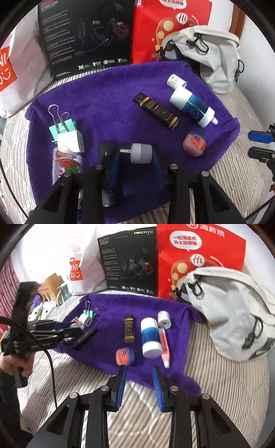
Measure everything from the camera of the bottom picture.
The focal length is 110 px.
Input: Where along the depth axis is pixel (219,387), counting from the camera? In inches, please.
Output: Roughly 5.9 in.
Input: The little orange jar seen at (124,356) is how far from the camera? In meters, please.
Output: Approximately 0.186 m.
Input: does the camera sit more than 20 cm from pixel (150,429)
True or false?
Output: false
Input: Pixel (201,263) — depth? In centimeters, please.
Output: I'd say 16.5 cm.
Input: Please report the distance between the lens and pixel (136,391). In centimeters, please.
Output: I'd estimate 16.9 cm.
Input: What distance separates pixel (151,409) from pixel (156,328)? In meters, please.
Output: Looks like 0.148 m.
